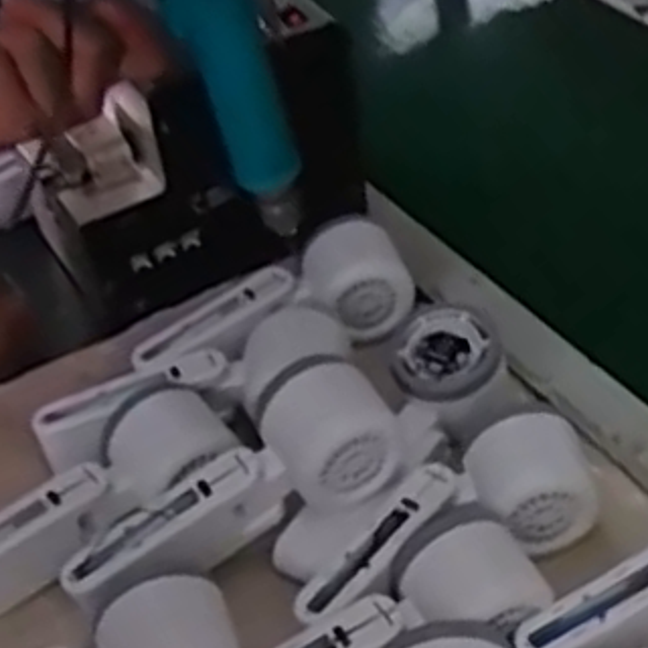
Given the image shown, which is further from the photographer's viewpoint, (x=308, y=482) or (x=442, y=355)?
(x=442, y=355)

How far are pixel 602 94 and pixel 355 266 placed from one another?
36.1 cm

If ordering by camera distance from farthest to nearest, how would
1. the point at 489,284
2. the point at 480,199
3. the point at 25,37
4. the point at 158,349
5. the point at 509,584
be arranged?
1. the point at 480,199
2. the point at 489,284
3. the point at 158,349
4. the point at 25,37
5. the point at 509,584

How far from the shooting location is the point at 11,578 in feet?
1.877

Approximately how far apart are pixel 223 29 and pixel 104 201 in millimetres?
148

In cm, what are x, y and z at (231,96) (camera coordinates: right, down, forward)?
(-4.6, -11.4, 63.1)

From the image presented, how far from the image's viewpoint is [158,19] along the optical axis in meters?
0.594

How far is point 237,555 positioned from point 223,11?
0.254 metres

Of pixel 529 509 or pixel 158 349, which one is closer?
pixel 529 509

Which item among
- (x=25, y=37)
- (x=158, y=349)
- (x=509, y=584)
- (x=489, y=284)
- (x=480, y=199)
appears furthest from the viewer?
(x=480, y=199)

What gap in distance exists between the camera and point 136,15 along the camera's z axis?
1.955ft

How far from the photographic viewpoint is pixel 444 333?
635mm

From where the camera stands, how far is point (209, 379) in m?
0.640

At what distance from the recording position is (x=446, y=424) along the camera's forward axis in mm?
623

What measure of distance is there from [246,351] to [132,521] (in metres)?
0.125

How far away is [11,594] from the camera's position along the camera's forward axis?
1.889 ft

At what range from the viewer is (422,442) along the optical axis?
624 mm

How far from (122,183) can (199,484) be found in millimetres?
216

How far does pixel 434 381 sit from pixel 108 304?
0.659 ft

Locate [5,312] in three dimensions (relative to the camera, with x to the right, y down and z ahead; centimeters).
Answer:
(-17.1, -0.6, 67.9)

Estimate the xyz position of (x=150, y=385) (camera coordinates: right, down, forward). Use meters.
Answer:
(-0.086, 0.031, 0.628)

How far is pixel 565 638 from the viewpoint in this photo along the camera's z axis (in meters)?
0.515

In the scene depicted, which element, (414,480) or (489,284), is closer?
(414,480)
